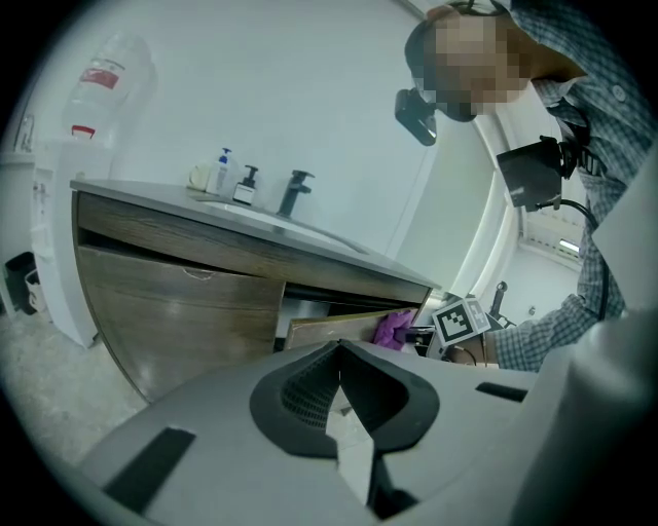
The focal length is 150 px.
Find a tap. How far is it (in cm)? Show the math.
Position in the image: (294, 193)
Opposite edges: (288, 217), (305, 171)
Size in pixels = √((305 - 288)² + (217 - 171)²) = 49 px
Actual size ≈ 18.2 cm
Distance from the camera = focal length × actual size / size in pixels = 150 × 18.2 / 49 = 55.7 cm
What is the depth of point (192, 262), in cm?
16.9
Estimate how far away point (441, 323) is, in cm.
23.2
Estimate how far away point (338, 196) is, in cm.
68.3
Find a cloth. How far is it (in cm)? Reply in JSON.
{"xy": [391, 329], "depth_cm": 32.8}
